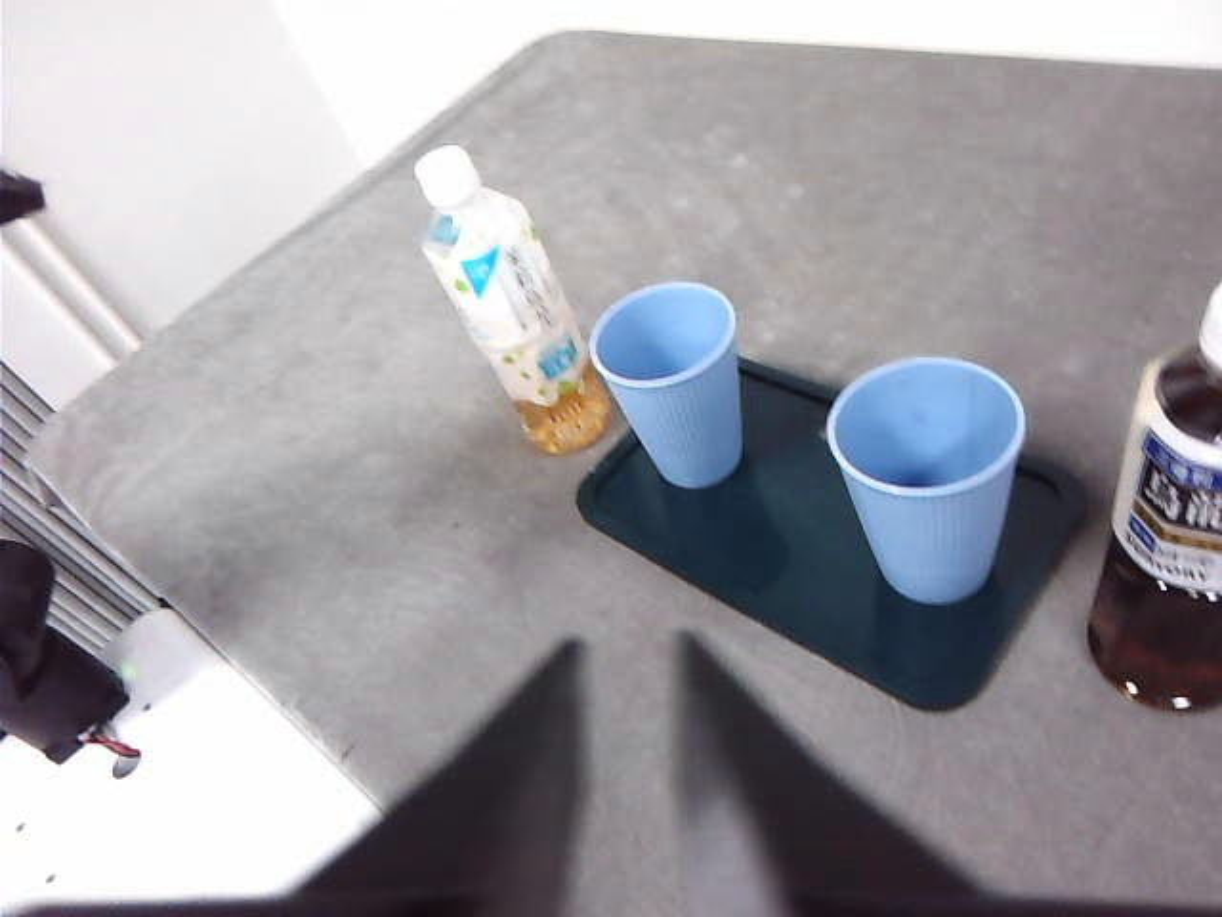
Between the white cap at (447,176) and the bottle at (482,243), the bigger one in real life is the bottle.
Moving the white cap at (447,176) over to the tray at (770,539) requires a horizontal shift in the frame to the right.
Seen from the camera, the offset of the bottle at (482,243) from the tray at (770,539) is 16 cm to the left, 17 cm up and 1 cm back.
